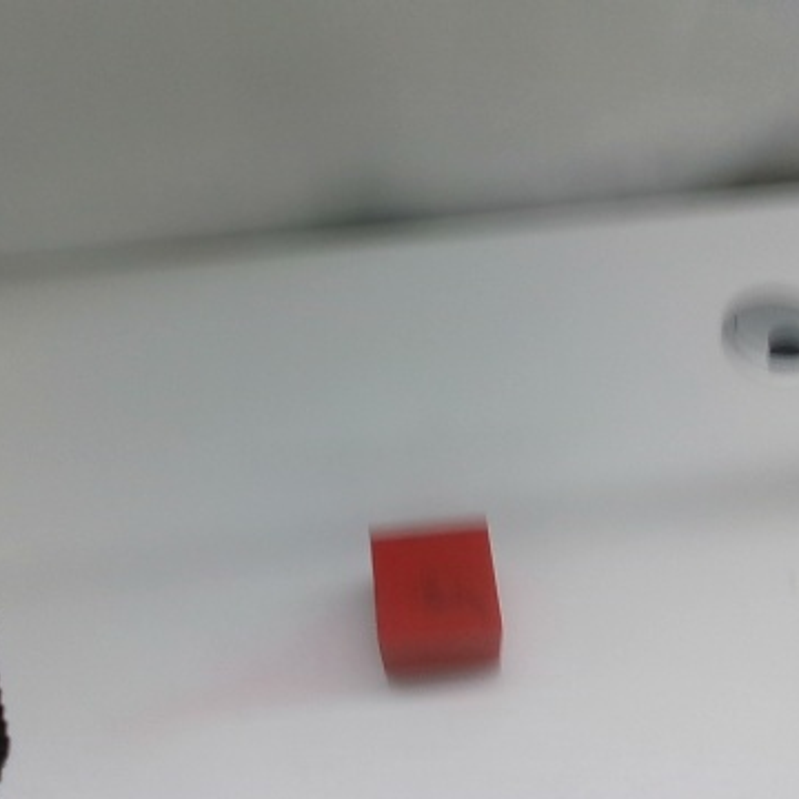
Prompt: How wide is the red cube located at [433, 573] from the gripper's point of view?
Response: 0.049 m

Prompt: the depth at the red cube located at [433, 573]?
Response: 0.406 m

